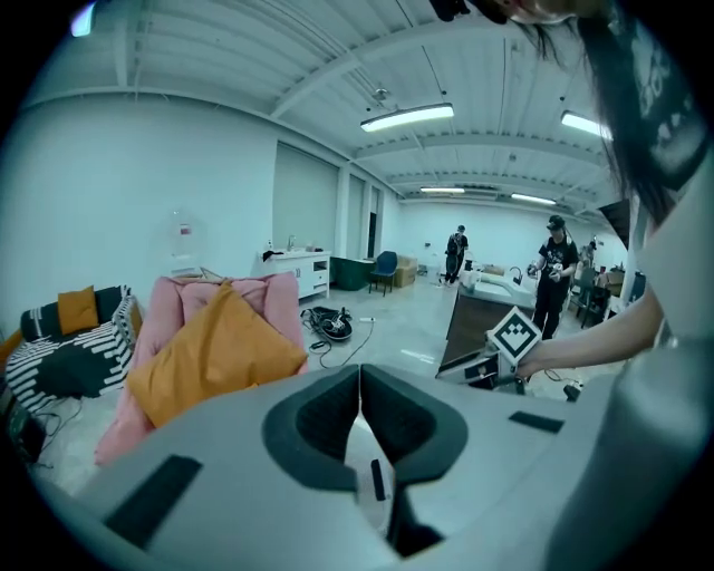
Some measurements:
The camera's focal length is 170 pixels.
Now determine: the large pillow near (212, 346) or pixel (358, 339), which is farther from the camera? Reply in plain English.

As for the large pillow near (212, 346) and pixel (358, 339), the farther away is pixel (358, 339).

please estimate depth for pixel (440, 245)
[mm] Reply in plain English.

The camera sees pixel (440, 245) at a depth of 4658 millimetres.

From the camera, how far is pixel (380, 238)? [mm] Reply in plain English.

From where the picture was taken, pixel (380, 238) is about 4811 millimetres away.

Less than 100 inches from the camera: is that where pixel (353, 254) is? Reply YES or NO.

NO.

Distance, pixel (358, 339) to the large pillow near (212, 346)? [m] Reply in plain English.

A straight line from pixel (358, 339) to the large pillow near (212, 346) would be 1.446 metres long.

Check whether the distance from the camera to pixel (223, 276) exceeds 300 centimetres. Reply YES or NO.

NO.

